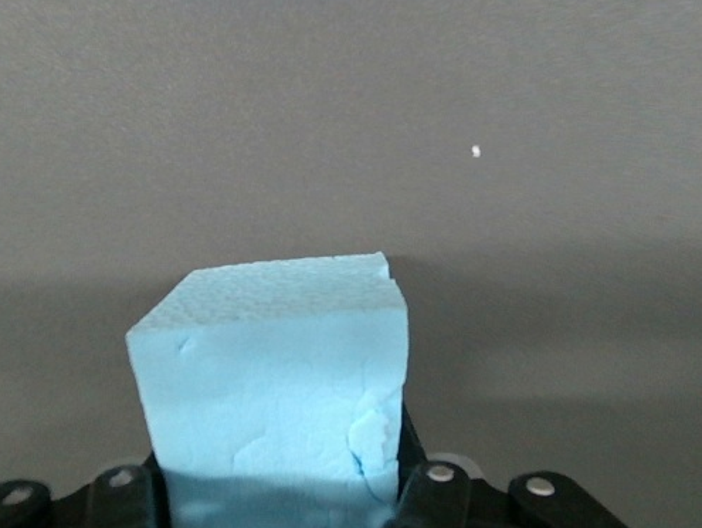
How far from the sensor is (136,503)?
4.15 inches

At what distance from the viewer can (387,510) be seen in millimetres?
124

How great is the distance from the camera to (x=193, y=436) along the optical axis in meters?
0.117

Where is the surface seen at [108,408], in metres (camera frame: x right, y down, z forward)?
(-0.086, 0.051, 0.192)

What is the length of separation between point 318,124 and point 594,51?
0.086m

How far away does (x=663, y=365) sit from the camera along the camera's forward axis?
0.187 meters

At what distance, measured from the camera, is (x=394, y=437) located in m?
0.120

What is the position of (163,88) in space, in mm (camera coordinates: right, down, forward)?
(-58, -55, 167)

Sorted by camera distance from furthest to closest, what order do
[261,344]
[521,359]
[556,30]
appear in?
[521,359] > [556,30] > [261,344]

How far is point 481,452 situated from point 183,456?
0.114 metres

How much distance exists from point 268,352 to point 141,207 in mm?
89

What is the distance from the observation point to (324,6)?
0.162m

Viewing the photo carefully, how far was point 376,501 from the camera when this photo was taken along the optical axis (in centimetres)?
12.3

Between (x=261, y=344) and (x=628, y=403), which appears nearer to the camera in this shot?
(x=261, y=344)

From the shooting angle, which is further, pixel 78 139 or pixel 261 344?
pixel 78 139

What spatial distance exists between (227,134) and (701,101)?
5.75 inches

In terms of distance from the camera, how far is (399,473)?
12.5 centimetres

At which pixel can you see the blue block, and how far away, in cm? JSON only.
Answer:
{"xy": [280, 392], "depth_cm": 11.6}
